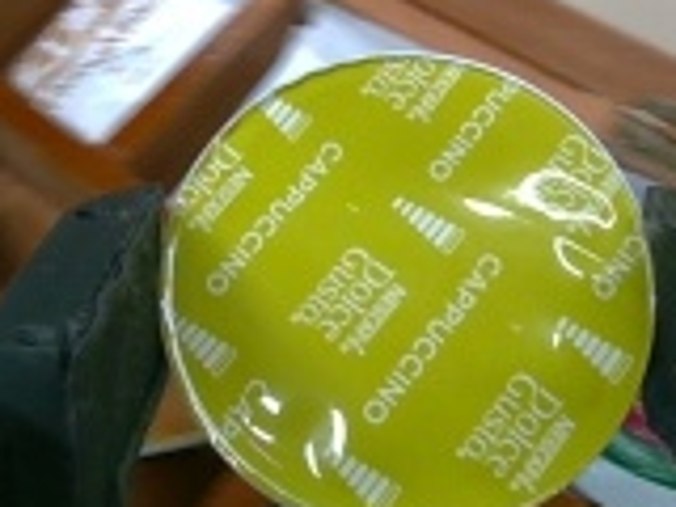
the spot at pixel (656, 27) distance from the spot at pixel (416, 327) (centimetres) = 18.0
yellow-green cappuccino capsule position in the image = (407, 318)
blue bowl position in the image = No blue bowl visible
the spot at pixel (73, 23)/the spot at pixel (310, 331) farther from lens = spot at pixel (73, 23)
